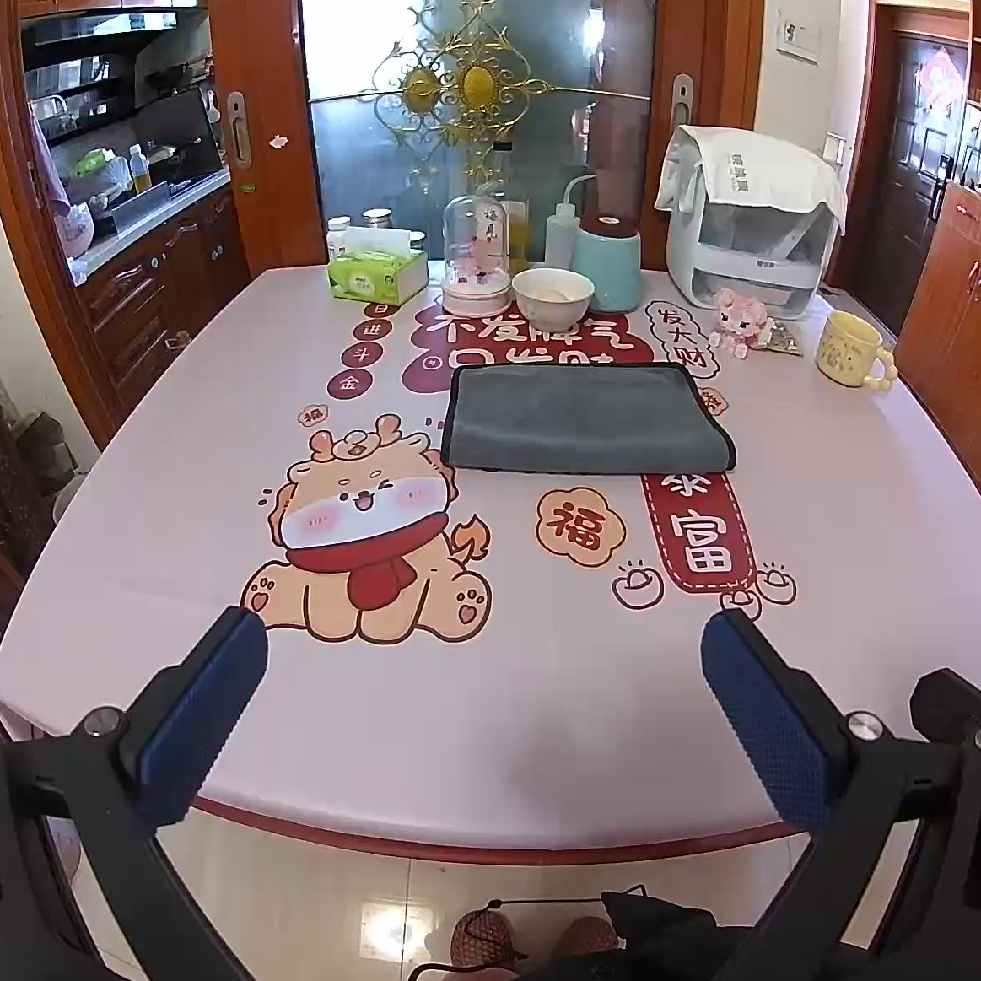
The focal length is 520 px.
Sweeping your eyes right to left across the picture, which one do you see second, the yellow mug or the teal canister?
the teal canister
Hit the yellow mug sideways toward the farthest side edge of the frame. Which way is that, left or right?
left
